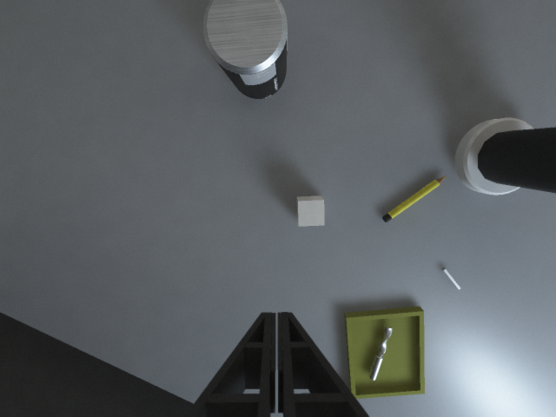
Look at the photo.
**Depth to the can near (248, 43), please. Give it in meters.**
0.217m.

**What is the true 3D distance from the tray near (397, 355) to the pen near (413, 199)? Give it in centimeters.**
23.0cm.

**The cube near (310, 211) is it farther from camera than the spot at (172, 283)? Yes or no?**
No.

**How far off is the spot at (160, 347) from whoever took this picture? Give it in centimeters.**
41.5cm.

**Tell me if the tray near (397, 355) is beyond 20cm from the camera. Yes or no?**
Yes.

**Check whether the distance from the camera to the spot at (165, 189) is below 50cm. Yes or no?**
Yes.

